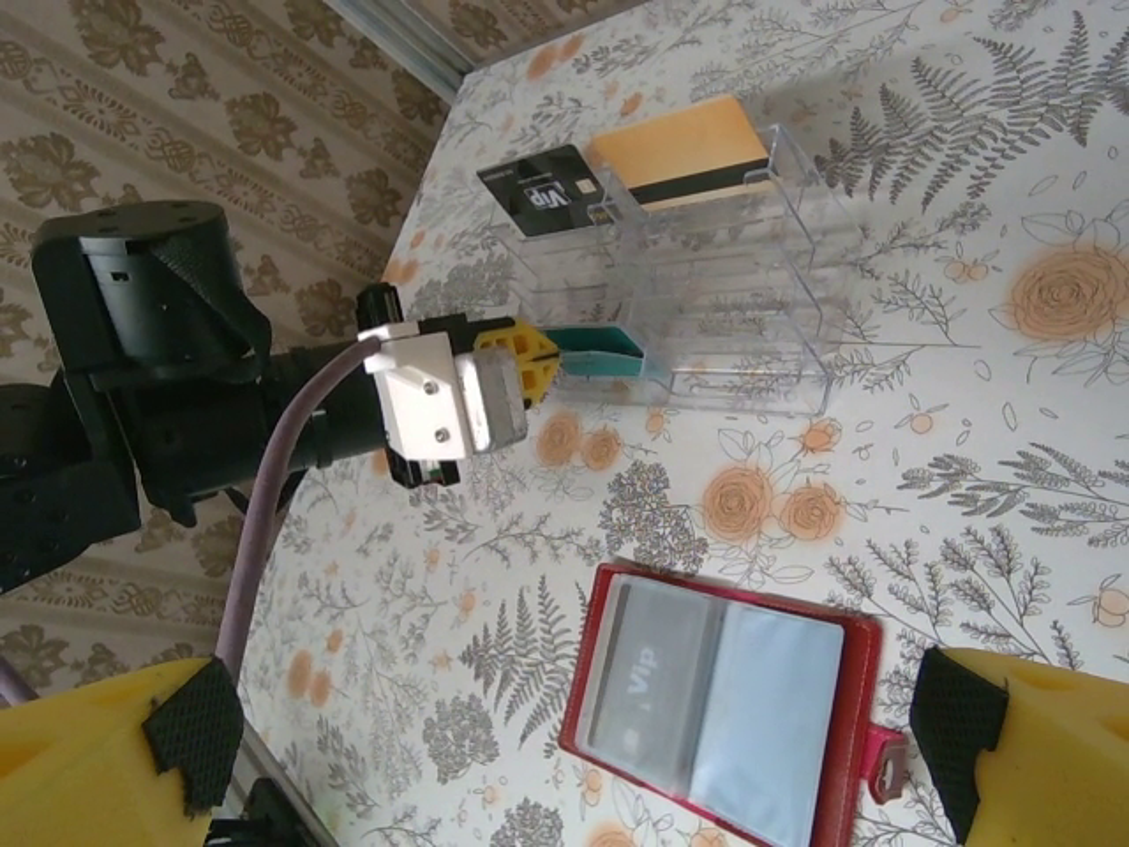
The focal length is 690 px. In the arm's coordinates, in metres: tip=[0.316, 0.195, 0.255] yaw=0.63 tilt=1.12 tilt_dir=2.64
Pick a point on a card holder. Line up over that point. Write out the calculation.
Card holder: pixel (724, 715)
Where the gripper would land: (1006, 754)
Offset right in the image ≈ -0.110 m
Offset up in the image ≈ 0.023 m
Image right, in the arm's axes = (cos(yaw), sin(yaw)) = (cos(0.63), sin(0.63)) = (0.808, 0.589)
Image up, in the arm's axes = (-sin(yaw), cos(yaw)) = (-0.589, 0.808)
Move = offset right × image right + offset up × image up = -0.110 × (0.808, 0.589) + 0.023 × (-0.589, 0.808) = (-0.102, -0.046) m
Goal = tip + move = (0.316, 0.195) + (-0.102, -0.046) = (0.214, 0.149) m
Length of the move = √((-0.102)² + (-0.046)²) = 0.112 m
Lined up already (within 0.02 m)? 0.112 ≥ 0.02, so no
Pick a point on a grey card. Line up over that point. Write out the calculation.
Grey card: pixel (644, 680)
Where the gripper would land: (1006, 754)
Offset right in the image ≈ -0.153 m
Offset up in the image ≈ 0.043 m
Image right, in the arm's axes = (cos(yaw), sin(yaw)) = (cos(0.63), sin(0.63)) = (0.808, 0.589)
Image up, in the arm's axes = (-sin(yaw), cos(yaw)) = (-0.589, 0.808)
Move = offset right × image right + offset up × image up = -0.153 × (0.808, 0.589) + 0.043 × (-0.589, 0.808) = (-0.149, -0.055) m
Goal = tip + move = (0.316, 0.195) + (-0.149, -0.055) = (0.167, 0.140) m
Length of the move = √((-0.149)² + (-0.055)²) = 0.159 m
Lined up already (within 0.02 m)? 0.159 ≥ 0.02, so no
